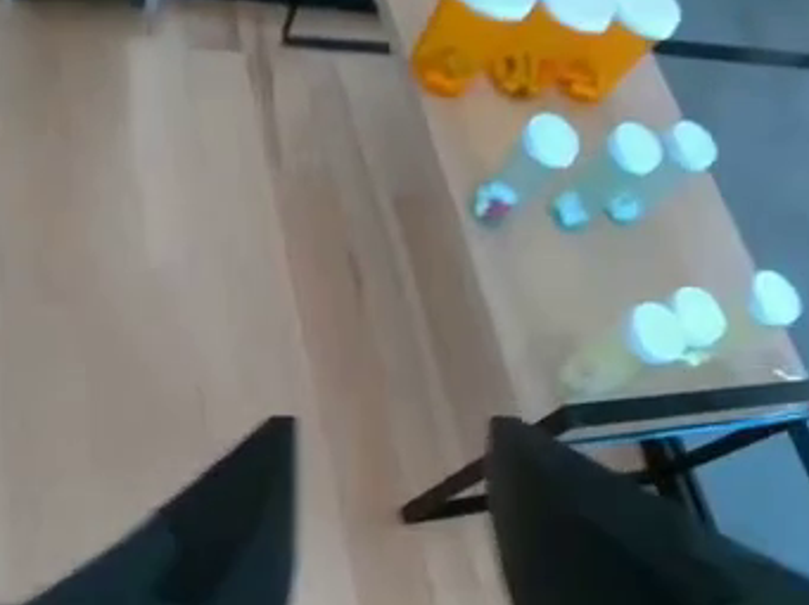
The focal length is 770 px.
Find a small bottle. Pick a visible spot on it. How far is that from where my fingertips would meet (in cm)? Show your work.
Where the fingertips would meet: at (386, 462), depth: about 10.9 cm
Small bottle: at (641, 345), depth: about 32.3 cm
Ahead = object depth - fingertip depth = 32.3 - 10.9 = 21.4 cm
Right of the fingertips: about 12.9 cm
Down from the fingertips: about -1.3 cm
Total distance = sqrt(ahead^2 + right^2 + down^2) = sqrt(21.4^2 + 12.9^2 + (-1.3)^2) = 25.0 cm
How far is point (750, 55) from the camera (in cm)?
249.8
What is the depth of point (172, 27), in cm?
59.9
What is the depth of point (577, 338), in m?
0.39
